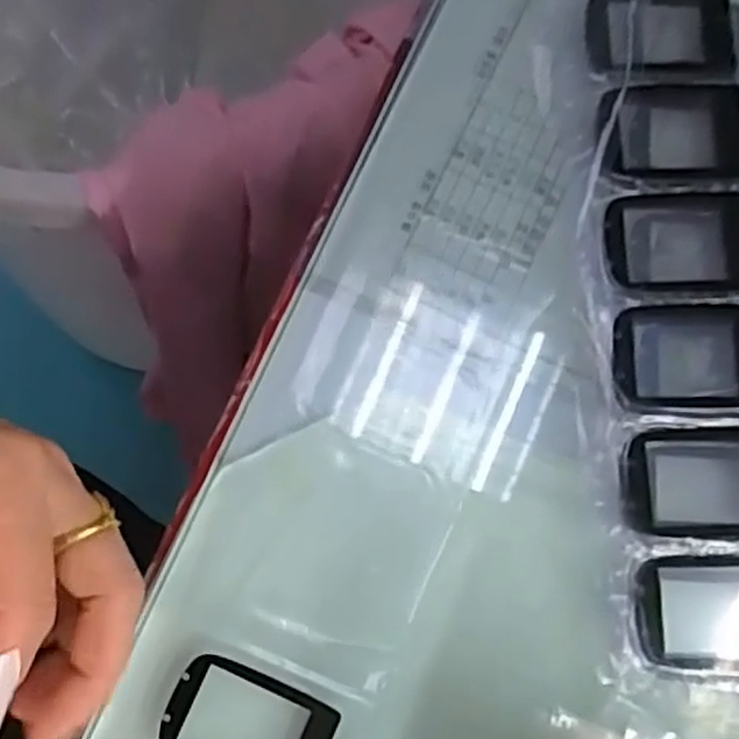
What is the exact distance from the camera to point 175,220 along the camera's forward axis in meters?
0.517

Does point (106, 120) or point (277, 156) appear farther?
point (106, 120)

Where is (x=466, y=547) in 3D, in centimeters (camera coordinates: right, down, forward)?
(3.1, 5.9, 28.7)

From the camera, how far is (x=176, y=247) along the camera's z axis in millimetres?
522

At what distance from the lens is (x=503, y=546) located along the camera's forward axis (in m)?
0.288

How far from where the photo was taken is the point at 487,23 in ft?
1.144

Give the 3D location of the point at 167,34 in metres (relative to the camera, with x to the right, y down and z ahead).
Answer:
(-0.227, -0.367, 0.989)

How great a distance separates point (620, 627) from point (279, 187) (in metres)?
0.343

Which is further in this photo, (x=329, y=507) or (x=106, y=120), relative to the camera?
(x=106, y=120)

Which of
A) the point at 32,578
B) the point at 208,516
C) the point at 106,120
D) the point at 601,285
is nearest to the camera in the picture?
the point at 32,578

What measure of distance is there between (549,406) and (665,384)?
39 mm

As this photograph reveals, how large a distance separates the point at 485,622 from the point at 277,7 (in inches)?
32.26

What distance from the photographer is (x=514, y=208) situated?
330 millimetres

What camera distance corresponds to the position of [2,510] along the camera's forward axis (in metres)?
0.209

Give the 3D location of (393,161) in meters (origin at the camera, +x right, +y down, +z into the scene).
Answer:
(0.007, -0.073, 0.327)

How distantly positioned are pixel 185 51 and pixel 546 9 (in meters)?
0.744

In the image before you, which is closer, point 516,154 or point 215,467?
point 215,467

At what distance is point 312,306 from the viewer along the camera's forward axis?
12.14 inches

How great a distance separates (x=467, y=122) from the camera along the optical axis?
0.336 meters

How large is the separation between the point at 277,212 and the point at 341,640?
12.75 inches

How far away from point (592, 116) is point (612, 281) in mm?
62

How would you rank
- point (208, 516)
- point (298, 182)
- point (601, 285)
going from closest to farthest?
point (208, 516), point (601, 285), point (298, 182)

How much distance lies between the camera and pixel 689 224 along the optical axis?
1.076ft
